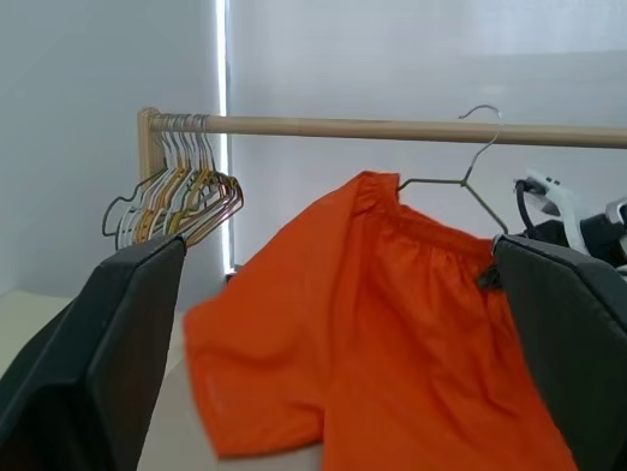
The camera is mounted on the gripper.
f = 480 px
**Which one is more distant from the lens: the point at [84, 427] or the point at [353, 305]?**
the point at [353, 305]

**Taking depth into account, what's the distance between the point at [579, 452] and the point at [539, 264]?**
0.032 m

**Tell me how far into the scene the point at [579, 452] sits, measured from the camera.**
0.079 m

**Which is farther out, the point at [610, 424] or the point at [380, 370]?**
the point at [380, 370]

**Which lies at the greater depth: the point at [539, 264] or the point at [327, 256]?**
the point at [327, 256]

**distance from the point at [380, 370] to the point at [353, 305]?**
0.070 m

